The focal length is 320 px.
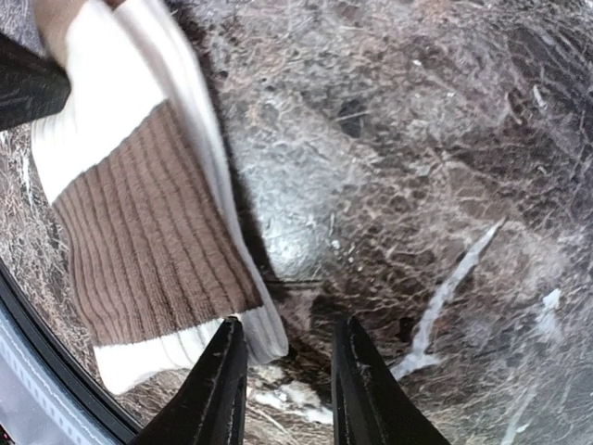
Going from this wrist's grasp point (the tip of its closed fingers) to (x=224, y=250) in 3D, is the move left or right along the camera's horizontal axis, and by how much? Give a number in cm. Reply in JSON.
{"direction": "left", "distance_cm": 1.9}

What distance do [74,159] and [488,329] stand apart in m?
0.151

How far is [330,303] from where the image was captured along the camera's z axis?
0.296ft

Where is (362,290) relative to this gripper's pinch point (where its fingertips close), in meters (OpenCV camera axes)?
(0.020, -0.011, 0.006)

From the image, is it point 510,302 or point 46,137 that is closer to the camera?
point 510,302

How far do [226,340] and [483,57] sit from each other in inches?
3.70

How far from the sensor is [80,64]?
0.088 metres

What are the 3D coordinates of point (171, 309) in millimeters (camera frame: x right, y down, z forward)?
(-36, 26, 91)

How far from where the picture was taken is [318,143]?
82mm

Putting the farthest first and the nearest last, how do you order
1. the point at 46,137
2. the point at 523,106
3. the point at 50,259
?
the point at 50,259 → the point at 46,137 → the point at 523,106

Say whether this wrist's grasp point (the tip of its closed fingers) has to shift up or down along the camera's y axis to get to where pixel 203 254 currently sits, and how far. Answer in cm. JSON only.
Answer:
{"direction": "up", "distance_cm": 2.1}

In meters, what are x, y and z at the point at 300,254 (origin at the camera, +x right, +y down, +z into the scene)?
(0.004, 0.009, 0.090)

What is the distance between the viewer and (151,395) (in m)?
0.128

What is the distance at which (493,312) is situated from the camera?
0.076 metres

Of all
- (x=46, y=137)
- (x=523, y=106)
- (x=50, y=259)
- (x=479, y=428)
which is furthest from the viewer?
(x=50, y=259)

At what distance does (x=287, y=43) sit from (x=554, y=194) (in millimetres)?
84

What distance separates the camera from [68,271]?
0.421 ft

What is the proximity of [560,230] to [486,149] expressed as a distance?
0.106 ft

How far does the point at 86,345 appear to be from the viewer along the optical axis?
0.137 metres

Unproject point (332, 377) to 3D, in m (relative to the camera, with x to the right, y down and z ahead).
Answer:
(0.014, 0.047, 0.088)

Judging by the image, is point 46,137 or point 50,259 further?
point 50,259

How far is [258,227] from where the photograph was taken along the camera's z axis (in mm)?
92

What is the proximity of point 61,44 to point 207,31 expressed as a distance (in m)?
0.064

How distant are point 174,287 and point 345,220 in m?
0.054

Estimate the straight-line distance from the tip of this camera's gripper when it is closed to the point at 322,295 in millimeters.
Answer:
16

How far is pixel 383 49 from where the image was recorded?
72 mm
